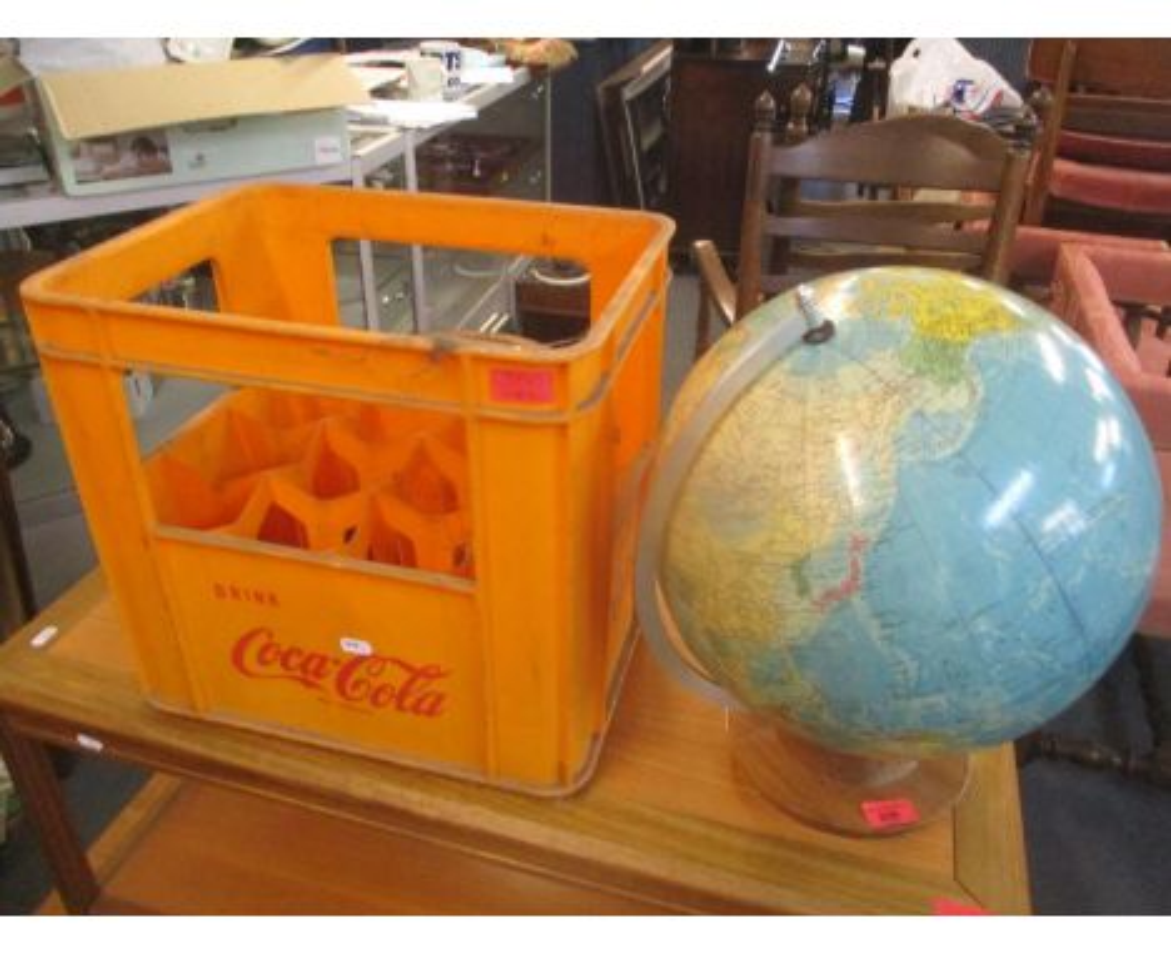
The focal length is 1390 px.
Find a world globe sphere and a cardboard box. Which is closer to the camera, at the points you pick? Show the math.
World globe sphere: pixel (899, 514), depth ≈ 79.5 cm
Cardboard box: pixel (196, 121), depth ≈ 150.2 cm
Depths: 79.5 < 150.2
Closer: world globe sphere
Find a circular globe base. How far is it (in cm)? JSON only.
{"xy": [844, 779], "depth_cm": 96.1}
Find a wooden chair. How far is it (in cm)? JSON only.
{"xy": [864, 223], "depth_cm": 181.7}
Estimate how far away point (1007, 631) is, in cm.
80.9
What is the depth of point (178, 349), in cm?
87.1
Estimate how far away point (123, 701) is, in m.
1.042
